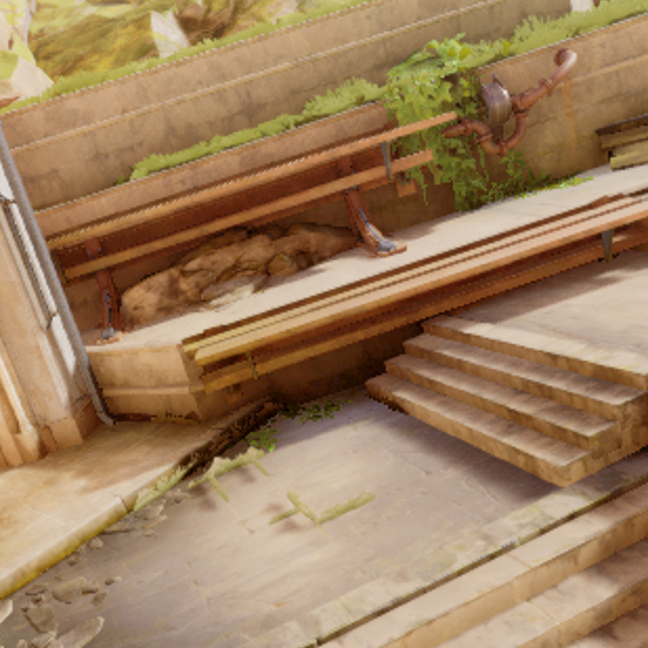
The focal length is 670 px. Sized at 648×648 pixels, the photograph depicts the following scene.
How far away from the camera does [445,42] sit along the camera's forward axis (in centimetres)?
1150

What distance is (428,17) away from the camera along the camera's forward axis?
12087mm

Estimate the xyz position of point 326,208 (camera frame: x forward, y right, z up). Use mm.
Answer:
(10686, -56, 1770)

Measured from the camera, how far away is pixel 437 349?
7718 mm

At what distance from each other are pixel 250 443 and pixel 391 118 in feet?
18.5

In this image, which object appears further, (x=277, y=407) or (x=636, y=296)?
(x=277, y=407)

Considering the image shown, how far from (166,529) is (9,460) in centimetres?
332

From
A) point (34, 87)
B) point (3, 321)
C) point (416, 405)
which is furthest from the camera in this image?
point (34, 87)

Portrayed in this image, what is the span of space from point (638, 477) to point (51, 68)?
14.2 m

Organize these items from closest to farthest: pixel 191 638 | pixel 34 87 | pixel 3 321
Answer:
pixel 191 638 < pixel 3 321 < pixel 34 87

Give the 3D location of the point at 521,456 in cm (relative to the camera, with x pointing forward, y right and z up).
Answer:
(582, 155, -110)

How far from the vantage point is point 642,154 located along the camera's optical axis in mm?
10609

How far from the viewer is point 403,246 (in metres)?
9.36

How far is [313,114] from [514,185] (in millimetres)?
3322

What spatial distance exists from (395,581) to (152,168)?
7927 millimetres

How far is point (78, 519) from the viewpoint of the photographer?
247 inches

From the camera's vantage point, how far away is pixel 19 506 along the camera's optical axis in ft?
22.7

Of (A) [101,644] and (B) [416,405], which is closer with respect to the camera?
(A) [101,644]

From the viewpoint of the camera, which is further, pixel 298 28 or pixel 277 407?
pixel 298 28

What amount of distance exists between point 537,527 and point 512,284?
384cm

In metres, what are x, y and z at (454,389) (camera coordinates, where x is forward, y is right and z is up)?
(6.98, 1.23, -0.67)

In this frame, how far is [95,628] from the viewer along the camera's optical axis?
485 cm

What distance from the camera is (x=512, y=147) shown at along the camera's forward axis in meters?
10.8
